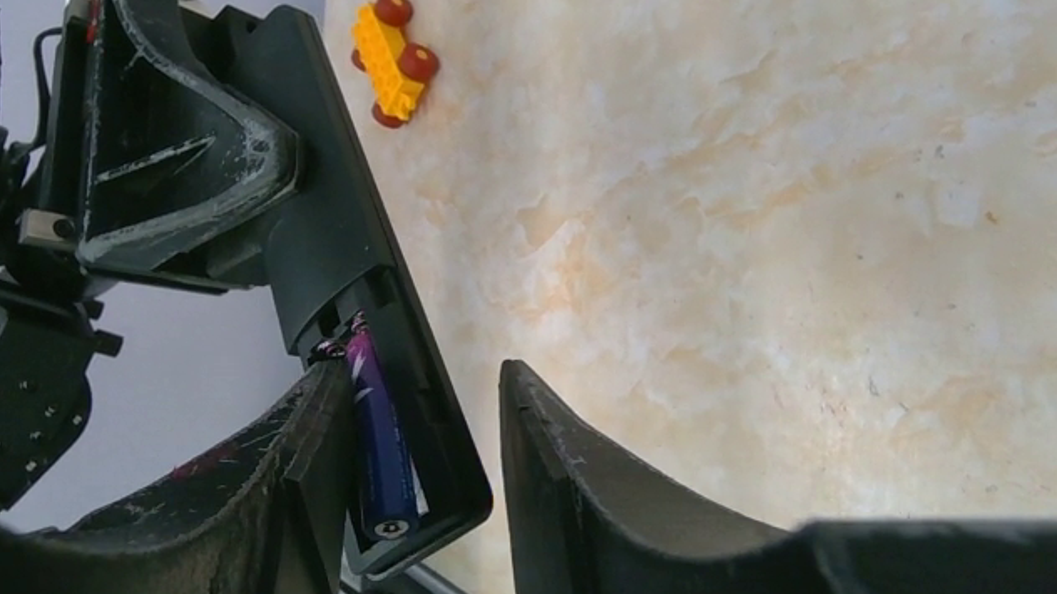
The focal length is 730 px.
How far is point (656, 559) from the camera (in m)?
0.045
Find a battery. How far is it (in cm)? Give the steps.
Pixel: (390, 492)
Endpoints: (372, 340), (392, 540)
Span in the image = sqrt((392 - 372)^2 + (540 - 340)^2) = 201 px
True span: about 4.0 cm
Depth = focal length * true span / span in the image = 730 * 4.0 / 201 = 14.5 cm
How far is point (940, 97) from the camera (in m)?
0.252
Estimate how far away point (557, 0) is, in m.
0.420
